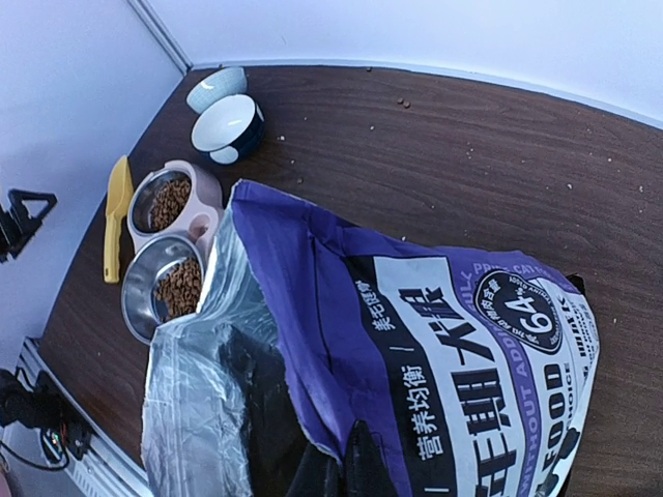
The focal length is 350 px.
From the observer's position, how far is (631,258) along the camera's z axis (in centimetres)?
31.2

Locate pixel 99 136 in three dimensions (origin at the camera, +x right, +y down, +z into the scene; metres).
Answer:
(-0.494, -0.230, 0.595)

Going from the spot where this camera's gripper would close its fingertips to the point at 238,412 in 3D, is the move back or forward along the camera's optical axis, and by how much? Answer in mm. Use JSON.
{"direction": "forward", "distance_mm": 70}

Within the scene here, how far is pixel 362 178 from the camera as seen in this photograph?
1.473 ft

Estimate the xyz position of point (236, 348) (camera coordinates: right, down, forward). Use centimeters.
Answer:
(-4.8, 5.0, 16.2)

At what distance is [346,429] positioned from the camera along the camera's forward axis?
8.0 cm

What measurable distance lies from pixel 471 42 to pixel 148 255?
1.806 ft

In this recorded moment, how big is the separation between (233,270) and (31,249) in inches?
25.44

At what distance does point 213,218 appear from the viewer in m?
0.423

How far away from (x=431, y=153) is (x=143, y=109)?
64.3cm

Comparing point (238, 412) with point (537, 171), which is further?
point (537, 171)

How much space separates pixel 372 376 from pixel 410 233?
299 millimetres

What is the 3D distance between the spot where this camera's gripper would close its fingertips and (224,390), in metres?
0.094

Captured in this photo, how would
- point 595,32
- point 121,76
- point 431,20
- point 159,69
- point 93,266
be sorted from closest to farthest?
1. point 595,32
2. point 431,20
3. point 93,266
4. point 121,76
5. point 159,69

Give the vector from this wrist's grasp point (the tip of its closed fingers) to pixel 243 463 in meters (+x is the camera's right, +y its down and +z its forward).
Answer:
(-0.050, 0.058, 0.062)

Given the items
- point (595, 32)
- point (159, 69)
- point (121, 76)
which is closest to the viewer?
point (595, 32)

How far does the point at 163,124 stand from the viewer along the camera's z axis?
0.637 meters

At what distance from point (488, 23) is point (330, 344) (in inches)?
19.44

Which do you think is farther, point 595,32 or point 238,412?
point 595,32

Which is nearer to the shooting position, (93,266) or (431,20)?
(431,20)

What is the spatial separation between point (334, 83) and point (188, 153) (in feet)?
0.923

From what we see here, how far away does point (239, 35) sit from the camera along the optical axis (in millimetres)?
597

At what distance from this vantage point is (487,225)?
14.98 inches

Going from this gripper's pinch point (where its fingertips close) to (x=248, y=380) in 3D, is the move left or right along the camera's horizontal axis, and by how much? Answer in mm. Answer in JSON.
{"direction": "left", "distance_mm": 46}

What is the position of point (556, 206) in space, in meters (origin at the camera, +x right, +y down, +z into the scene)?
(0.265, -0.048, 0.364)

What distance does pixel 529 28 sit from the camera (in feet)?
1.212

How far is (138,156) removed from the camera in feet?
2.027
